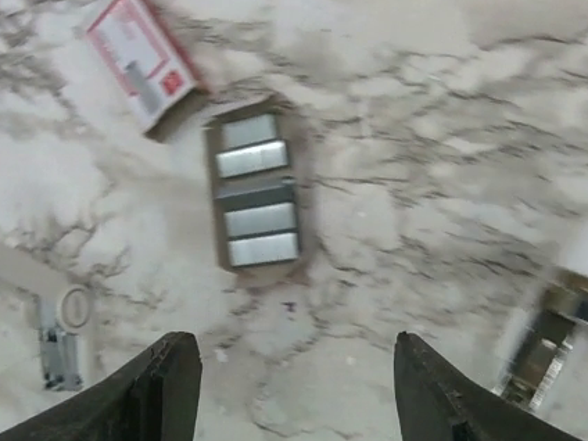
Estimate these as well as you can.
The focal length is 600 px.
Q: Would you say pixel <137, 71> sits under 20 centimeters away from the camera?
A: no
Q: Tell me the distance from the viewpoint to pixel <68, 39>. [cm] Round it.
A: I'd say 34 centimeters.
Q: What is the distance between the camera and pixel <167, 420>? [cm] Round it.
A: Depth: 11 centimeters.
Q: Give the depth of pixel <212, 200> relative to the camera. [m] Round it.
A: It's roughly 0.29 meters from the lens.
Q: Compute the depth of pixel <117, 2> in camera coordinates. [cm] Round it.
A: 30 centimeters.
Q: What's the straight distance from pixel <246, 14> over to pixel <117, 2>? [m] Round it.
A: Around 0.06 meters, point to point.
